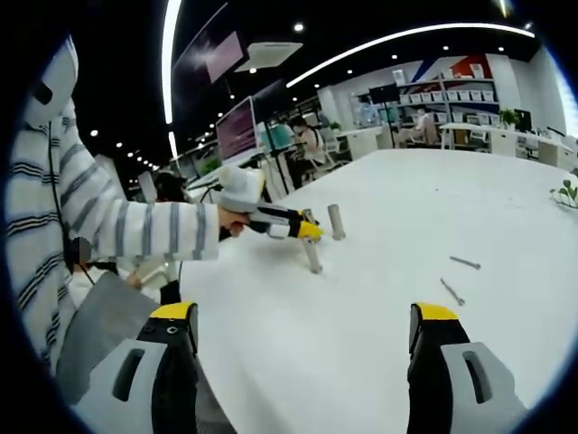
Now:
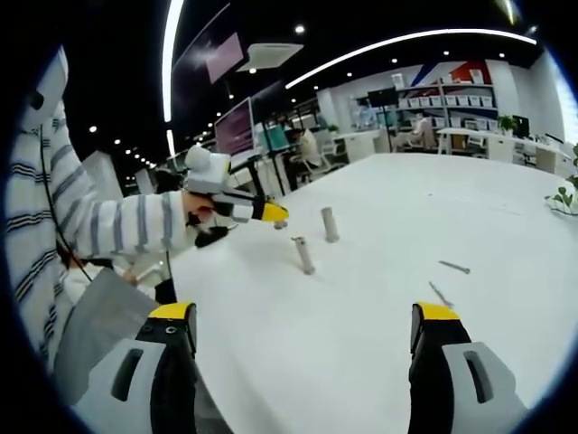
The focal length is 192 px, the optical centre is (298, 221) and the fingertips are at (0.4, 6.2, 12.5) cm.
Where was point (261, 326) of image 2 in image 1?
[267, 327]
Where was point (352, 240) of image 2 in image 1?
[359, 238]
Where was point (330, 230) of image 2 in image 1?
[336, 227]
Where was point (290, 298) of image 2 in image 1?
[297, 298]
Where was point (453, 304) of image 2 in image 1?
[464, 300]
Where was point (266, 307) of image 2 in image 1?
[273, 308]
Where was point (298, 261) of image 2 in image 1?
[305, 260]
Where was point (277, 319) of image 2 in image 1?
[284, 320]
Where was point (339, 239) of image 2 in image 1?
[345, 236]
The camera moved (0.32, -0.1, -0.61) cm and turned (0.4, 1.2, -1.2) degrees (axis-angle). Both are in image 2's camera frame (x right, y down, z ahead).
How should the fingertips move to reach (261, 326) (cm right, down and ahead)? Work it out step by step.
Match in image 1: (267, 327)
Lens distortion: too large to triangulate
Estimated depth ≈ 22.1 cm
Right of the camera ≈ -4.9 cm
Down from the camera ≈ 13.9 cm
Offset = (right, down, depth) - fingertips = (-4.9, 13.9, 22.1) - (0.4, 6.2, 12.5) = (-5.3, 7.7, 9.6) cm
Between the fingers? no
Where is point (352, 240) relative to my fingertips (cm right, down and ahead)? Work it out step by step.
Match in image 1: (359, 238)
Lens distortion: small
With the camera's turn undone = (359, 238) rotated by (-0.4, -1.2, 1.2) degrees = (354, 240)
Disparity in x = 354 - 352 = 2 px, too small to triangulate
Estimated depth ≈ 34.5 cm
Right of the camera ≈ 10.0 cm
Down from the camera ≈ 3.7 cm
Offset = (right, down, depth) - fingertips = (10.0, 3.7, 34.5) - (0.4, 6.2, 12.5) = (9.6, -2.5, 22.0) cm
Between the fingers? no
